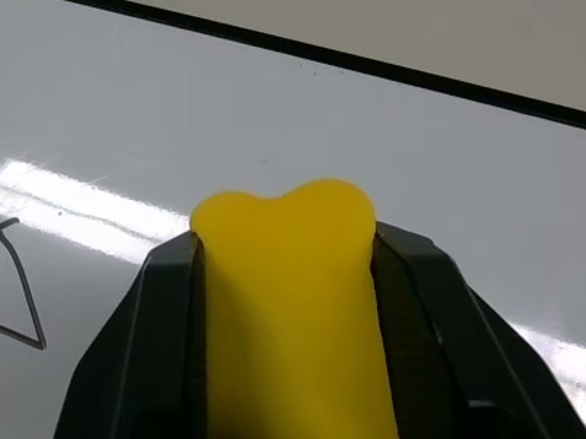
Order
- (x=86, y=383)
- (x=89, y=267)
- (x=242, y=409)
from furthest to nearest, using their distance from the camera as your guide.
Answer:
(x=89, y=267), (x=242, y=409), (x=86, y=383)

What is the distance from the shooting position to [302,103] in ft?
0.52

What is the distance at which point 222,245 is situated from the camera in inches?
3.73

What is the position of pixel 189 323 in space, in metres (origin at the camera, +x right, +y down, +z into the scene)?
(-0.013, 0.013, 0.070)

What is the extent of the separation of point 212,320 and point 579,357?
8.4cm

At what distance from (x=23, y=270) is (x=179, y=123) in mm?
59

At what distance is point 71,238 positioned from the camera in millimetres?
152

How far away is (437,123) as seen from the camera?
15.4 cm

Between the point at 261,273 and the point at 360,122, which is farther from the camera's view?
the point at 360,122

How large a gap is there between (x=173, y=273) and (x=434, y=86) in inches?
4.42

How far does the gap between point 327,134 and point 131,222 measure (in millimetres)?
58

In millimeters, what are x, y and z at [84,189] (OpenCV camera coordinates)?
(-58, -9, 156)

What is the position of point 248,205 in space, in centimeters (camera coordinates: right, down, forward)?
(-0.8, -0.2, 9.7)

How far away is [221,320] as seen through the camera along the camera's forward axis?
9.1 centimetres

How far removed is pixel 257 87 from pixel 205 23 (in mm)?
28

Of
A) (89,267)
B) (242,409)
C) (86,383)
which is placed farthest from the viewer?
(89,267)

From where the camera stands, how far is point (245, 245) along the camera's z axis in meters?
0.10

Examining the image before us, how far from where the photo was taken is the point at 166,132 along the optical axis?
0.521ft

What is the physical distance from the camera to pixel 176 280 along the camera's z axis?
0.251ft

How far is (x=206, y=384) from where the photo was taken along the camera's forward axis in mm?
82

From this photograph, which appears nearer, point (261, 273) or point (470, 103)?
point (261, 273)

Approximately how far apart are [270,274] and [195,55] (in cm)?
9.4

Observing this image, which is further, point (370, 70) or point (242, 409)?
point (370, 70)
